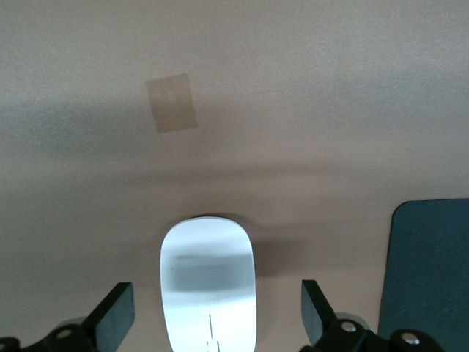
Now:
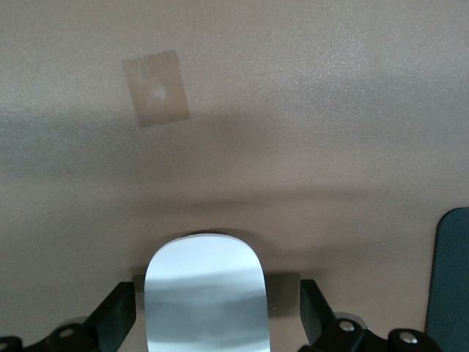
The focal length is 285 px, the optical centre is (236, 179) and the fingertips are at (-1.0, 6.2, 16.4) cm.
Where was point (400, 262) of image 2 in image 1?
[362, 241]
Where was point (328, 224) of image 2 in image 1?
[305, 205]
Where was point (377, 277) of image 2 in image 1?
[343, 252]
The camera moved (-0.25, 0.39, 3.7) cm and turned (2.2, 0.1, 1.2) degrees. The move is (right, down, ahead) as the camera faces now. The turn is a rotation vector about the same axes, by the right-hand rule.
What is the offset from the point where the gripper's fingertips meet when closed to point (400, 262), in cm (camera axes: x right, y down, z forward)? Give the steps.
In image 1: (362, 241)
Lens distortion: small
Without the rotation = (362, 241) rotated by (-2.2, -0.1, -1.2) degrees = (364, 250)
Parallax in x = 364 − 400 = -36 px
Pixels from centre = 364 − 236 = 128 px
Depth = (focal length × move right − pixels from centre × move ahead) ÷ parallax = (285 × (-0.25) − 128 × 3.7) ÷ (-36) = (-71.25 − 473.6) ÷ (-36) = -544.85 ÷ (-36) = 15.1 cm
Right of the camera ≈ 8.8 cm
Down from the camera ≈ 4.5 cm
Offset = (right, down, depth) − fingertips = (8.8, 4.5, 15.1) − (-1.0, 6.2, 16.4) = (9.8, -1.7, -1.3) cm
Would closing now pinch that exact spot? no
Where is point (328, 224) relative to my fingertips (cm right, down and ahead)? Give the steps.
In image 1: (305, 205)
Lens distortion: small
Without the rotation = (305, 205) rotated by (-2.2, -0.1, -1.2) degrees = (305, 215)
Parallax in x = 305 − 328 = -23 px
Pixels from centre = 305 − 236 = 69 px
Depth = (focal length × move right − pixels from centre × move ahead) ÷ parallax = (285 × (-0.25) − 69 × 3.7) ÷ (-23) = (-71.25 − 255.3) ÷ (-23) = -326.55 ÷ (-23) = 14.2 cm
Right of the camera = (x − centre x) × depth ÷ focal length = (328 − 236) × 14.2 ÷ 285 = 4.6 cm
Down from the camera = (y − centre y) × depth ÷ focal length = (224 − 179) × 14.2 ÷ 285 = 2.2 cm
Offset = (right, down, depth) − fingertips = (4.6, 2.2, 14.2) − (-1.0, 6.2, 16.4) = (5.6, -4.0, -2.2) cm
Would closing now pinch that exact spot? no
